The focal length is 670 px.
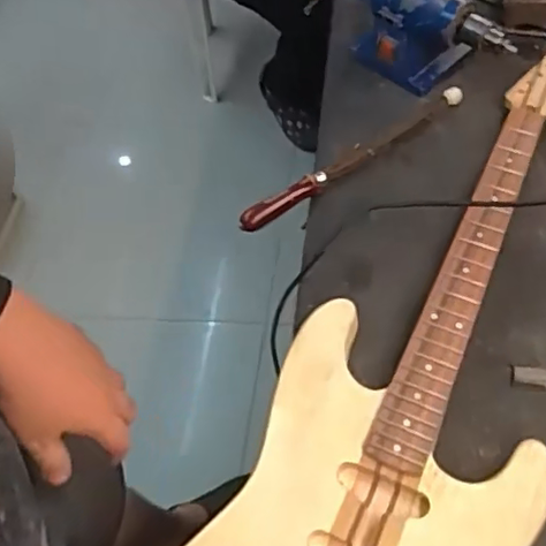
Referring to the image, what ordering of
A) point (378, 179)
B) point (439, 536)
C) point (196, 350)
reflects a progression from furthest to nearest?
point (196, 350), point (378, 179), point (439, 536)

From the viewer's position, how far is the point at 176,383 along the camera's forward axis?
164.6 centimetres

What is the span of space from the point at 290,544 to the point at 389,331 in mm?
221

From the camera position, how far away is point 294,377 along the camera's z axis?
2.261ft

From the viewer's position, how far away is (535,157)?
0.79 meters

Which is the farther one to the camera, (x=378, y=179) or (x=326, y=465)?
(x=378, y=179)

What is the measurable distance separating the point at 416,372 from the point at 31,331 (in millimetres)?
342

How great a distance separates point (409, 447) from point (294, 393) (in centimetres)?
12.2

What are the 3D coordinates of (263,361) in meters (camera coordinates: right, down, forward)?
(-0.012, 0.190, 1.592)

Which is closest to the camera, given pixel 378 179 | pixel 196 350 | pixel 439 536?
pixel 439 536

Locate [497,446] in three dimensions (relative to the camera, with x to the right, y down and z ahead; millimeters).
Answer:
(218, 165, 656)

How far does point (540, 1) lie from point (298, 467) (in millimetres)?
719

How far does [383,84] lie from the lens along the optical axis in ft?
2.96

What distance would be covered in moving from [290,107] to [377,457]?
1383 mm

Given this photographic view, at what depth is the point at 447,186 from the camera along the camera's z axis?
782 mm

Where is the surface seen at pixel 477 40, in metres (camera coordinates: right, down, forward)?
(0.262, -0.298, 0.808)

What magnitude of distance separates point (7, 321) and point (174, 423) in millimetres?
1099

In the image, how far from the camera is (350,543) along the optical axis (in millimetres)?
622

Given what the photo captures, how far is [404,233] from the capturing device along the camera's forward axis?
2.547 feet

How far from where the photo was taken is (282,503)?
2.098ft

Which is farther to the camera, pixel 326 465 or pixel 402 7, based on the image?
pixel 402 7

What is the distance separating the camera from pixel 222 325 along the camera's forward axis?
1666 mm
